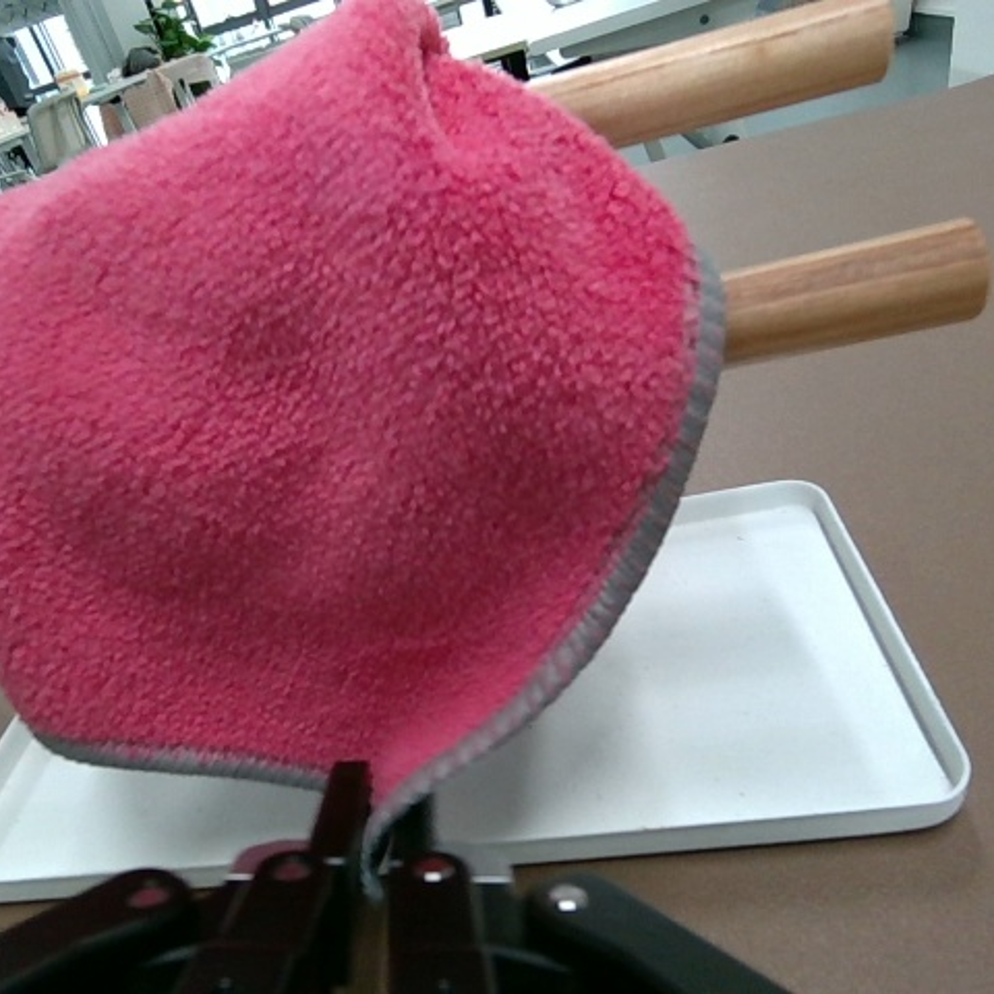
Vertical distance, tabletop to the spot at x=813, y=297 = 3.9 inches
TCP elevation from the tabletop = 0.6 inches
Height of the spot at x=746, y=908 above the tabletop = 0.0 inches
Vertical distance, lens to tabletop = 6.0 inches
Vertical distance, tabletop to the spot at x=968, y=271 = 3.9 inches
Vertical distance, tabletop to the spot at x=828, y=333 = 3.7 inches
